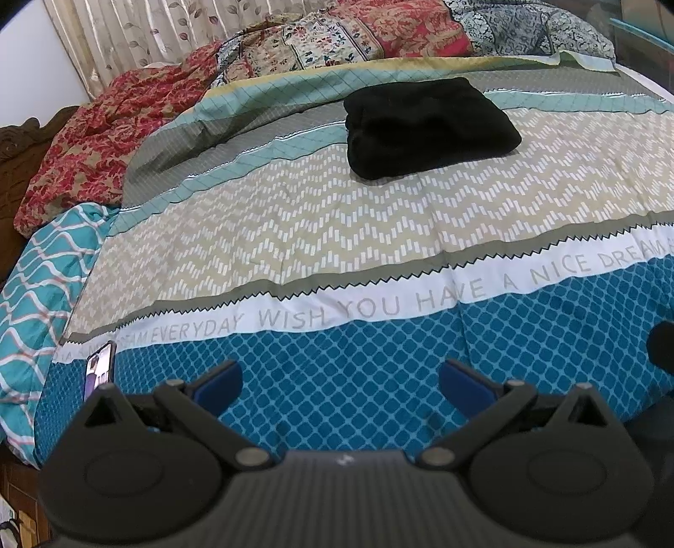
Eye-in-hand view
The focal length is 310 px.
Operator: Looking at this photo, is point (303, 248) farther from the camera than point (238, 105)?
1. Yes
2. No
Robot: 2.
Operator: Is it more than 0.1 m from the camera to point (480, 216)?
1. Yes
2. No
Robot: 1.
Operator: Length of the straight line joining point (292, 139) and point (480, 216)?
1. 0.386 m
2. 0.186 m
3. 0.090 m
Robot: 1.
Operator: In this picture, how far from the camera is point (137, 212)?
1. 2.527 m
2. 1.222 m
3. 5.222 m
4. 0.591 m
Robot: 4.
Operator: please estimate depth for point (163, 419)
1. 0.080 m
2. 0.124 m
Robot: 1.
